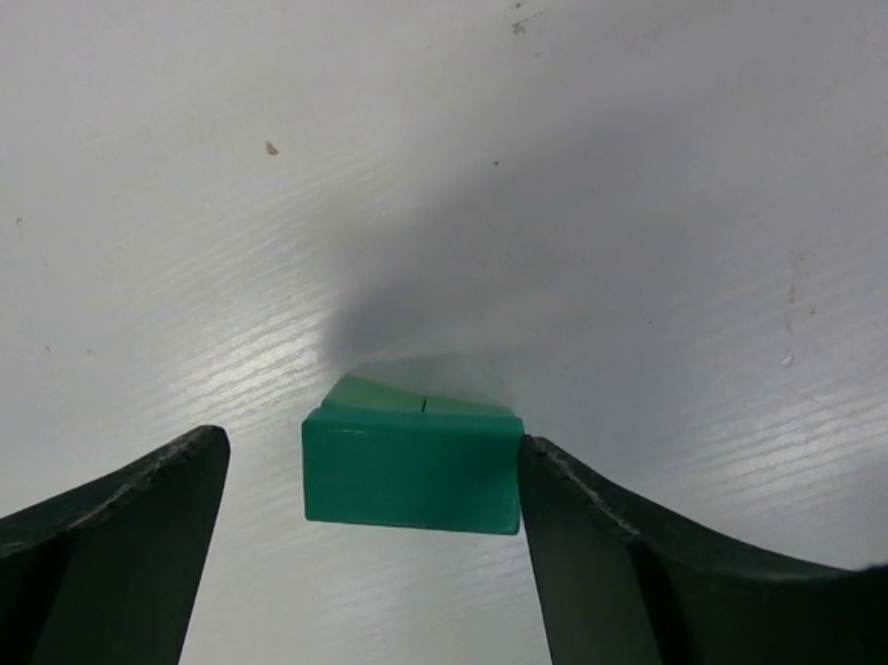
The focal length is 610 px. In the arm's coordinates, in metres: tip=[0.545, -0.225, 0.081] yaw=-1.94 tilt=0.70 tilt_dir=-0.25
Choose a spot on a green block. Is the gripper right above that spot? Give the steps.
Green block: at (395, 456)
Spot straight below the gripper: (374, 432)
Error right in the picture ≈ 0.006 m
Error up in the picture ≈ -0.006 m
Picture right, in the arm's axes = (cos(yaw), sin(yaw)) = (cos(-1.94), sin(-1.94)) = (-0.361, -0.933)
Picture up, in the arm's axes = (-sin(yaw), cos(yaw)) = (0.933, -0.361)
Move = error right × picture right + error up × picture up = 0.006 × (-0.361, -0.933) + (-0.006) × (0.933, -0.361) = (-0.008, -0.003) m
Target = tip + move = (0.545, -0.225) + (-0.008, -0.003) = (0.537, -0.228) m
Length of the move = √((-0.008)² + (-0.003)²) = 0.009 m
Lined up (within 0.02 m)? 0.009 < 0.02, so yes
